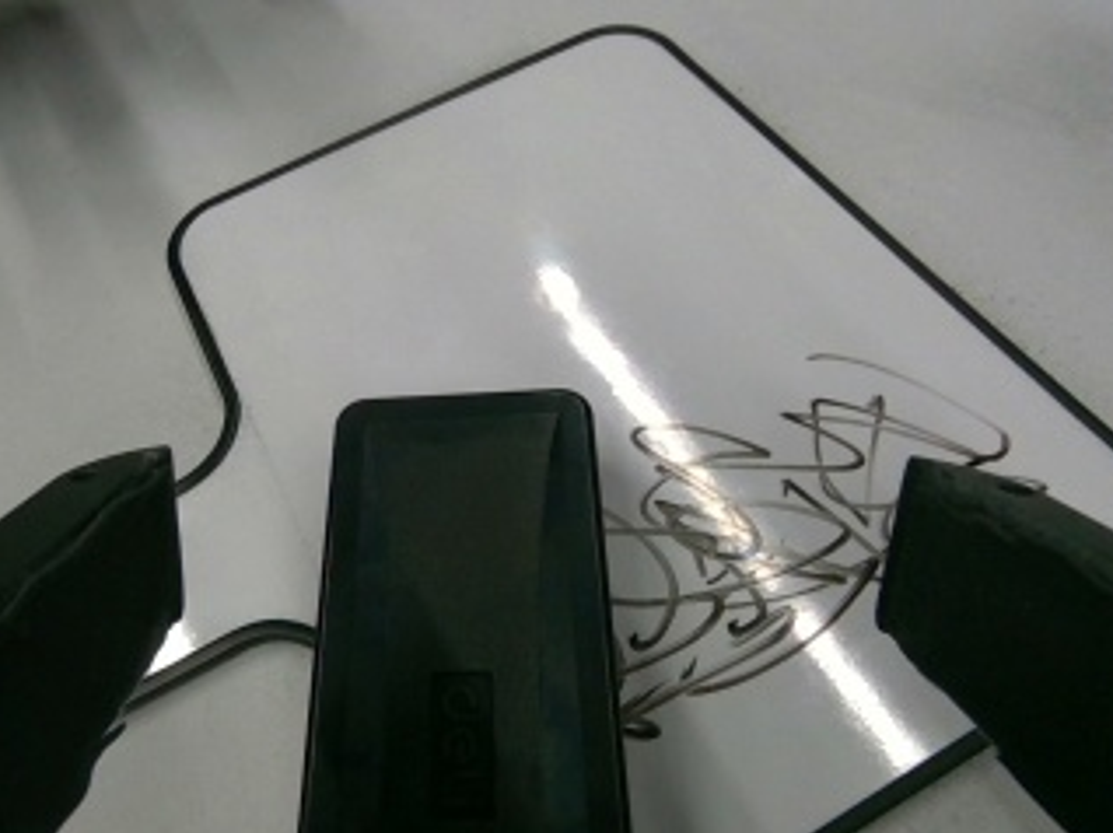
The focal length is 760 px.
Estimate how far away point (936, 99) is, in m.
0.211
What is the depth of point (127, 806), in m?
0.147
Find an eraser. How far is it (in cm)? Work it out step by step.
Location: (463, 593)
Endpoints: (320, 614), (610, 614)
Size in pixels = 610 - 320 = 290 px
True size ≈ 4.8 cm
Distance from the camera = focal length × true size / size in pixels = 760 × 4.8 / 290 = 12.6 cm
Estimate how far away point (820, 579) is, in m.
0.149
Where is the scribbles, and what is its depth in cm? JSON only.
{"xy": [761, 526], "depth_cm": 15.5}
